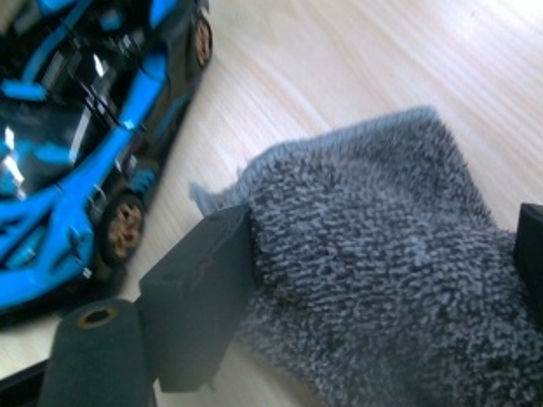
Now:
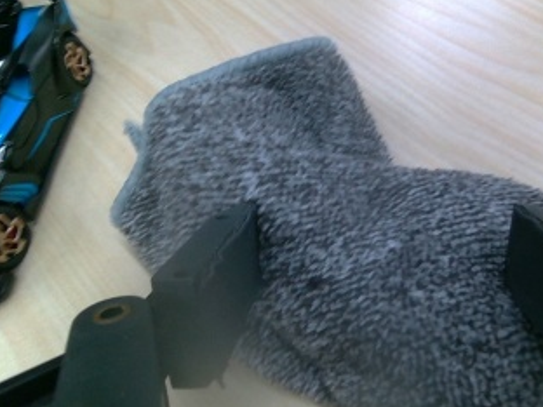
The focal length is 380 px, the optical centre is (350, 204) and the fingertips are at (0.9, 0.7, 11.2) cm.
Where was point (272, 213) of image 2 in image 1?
[453, 280]
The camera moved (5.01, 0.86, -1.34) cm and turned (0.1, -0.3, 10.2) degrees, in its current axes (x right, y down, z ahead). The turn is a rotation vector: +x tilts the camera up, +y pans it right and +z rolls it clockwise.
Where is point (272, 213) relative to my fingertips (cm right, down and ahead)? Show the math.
In image 1: (453, 280)
Lens distortion: small
Corrected for the turn = (453, 280) rotated by (-0.1, 0.3, -10.2) degrees = (467, 261)
Parallax in x = 467 - 272 = 195 px
Pixels from centre = 467 - 350 = 117 px
Depth = (focal length × move right - pixels from centre × move ahead) / parallax = (380 × 5.01 - 117 × (-1.34)) / 195 = (1903.8 - (-156.78)) / 195 = 2060.58 / 195 = 10.6 cm
Right of the camera = (x - centre x) × depth / focal length = (272 - 350) × 10.6 / 380 = -2.2 cm
Down from the camera = (y - centre y) × depth / focal length = (213 - 204) × 10.6 / 380 = 0.3 cm
From the fingertips = (right, down, depth) - fingertips = (-2.2, 0.3, 10.6) - (0.9, 0.7, 11.2) = (-3.1, -0.4, -0.6) cm
Is that point where the fingertips would close? maybe
